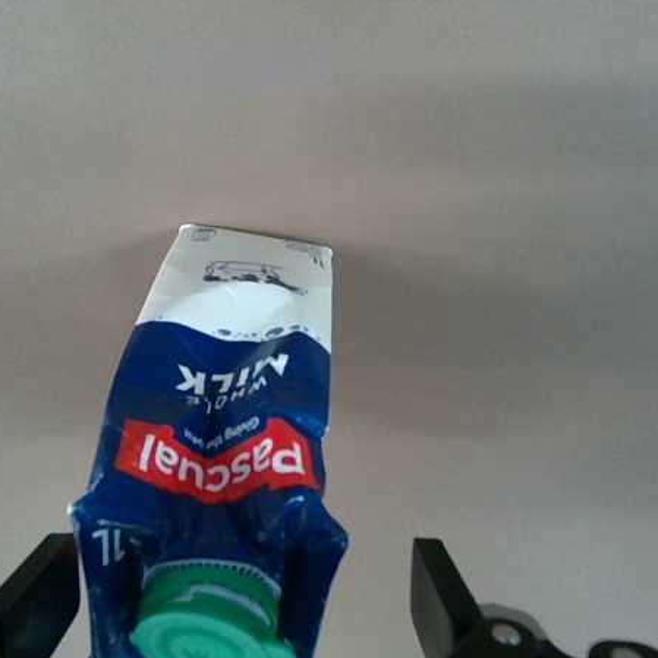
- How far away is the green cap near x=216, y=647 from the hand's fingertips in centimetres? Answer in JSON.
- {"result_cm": 4.9}
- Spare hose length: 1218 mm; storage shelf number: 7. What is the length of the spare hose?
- 1218 mm
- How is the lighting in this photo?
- The lighting is fairly dim and soft, with faint shadows on the background.
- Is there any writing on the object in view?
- Yes, there is printed writing on it.
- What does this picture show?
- A dented blue and white Pascual whole milk carton with a green cap appears upside down against a plain pale surface, with black gripper parts at the lower edges.
